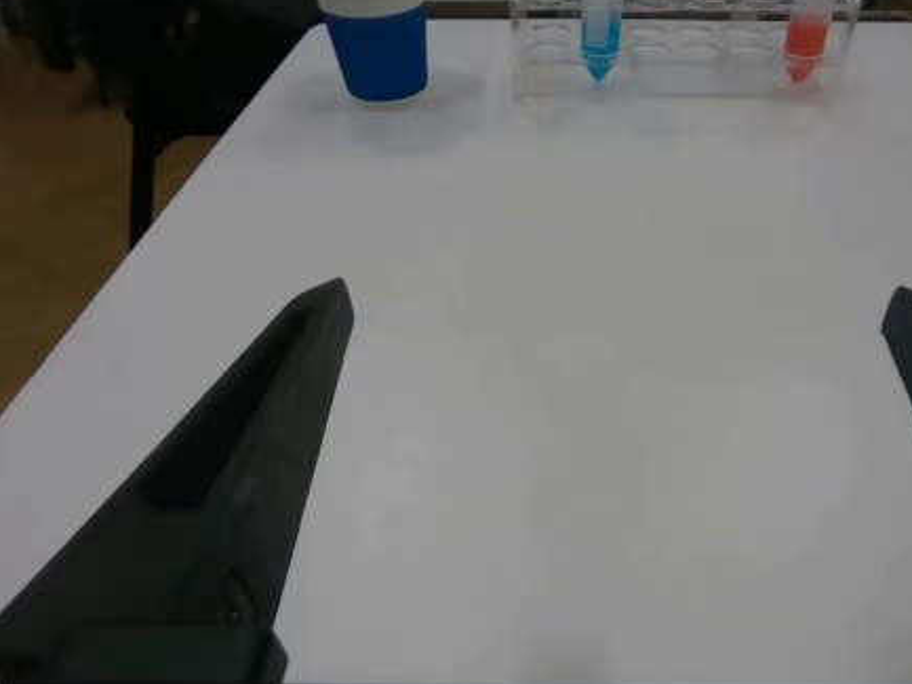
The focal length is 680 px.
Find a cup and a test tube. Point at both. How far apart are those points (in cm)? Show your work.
Cup: pixel (371, 7), depth: about 43.8 cm
Test tube: pixel (601, 9), depth: about 46.1 cm
Gap across the image: about 15.0 cm
Depth gap = 46.1 - 43.8 = 2.3 cm
Straight-line distance = sqrt(gap across the image^2 + depth gap^2) = sqrt(15.0^2 + 2.3^2) = 15.2 cm
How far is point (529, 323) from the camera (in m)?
0.33
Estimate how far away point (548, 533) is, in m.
0.25
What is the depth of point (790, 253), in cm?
36.9
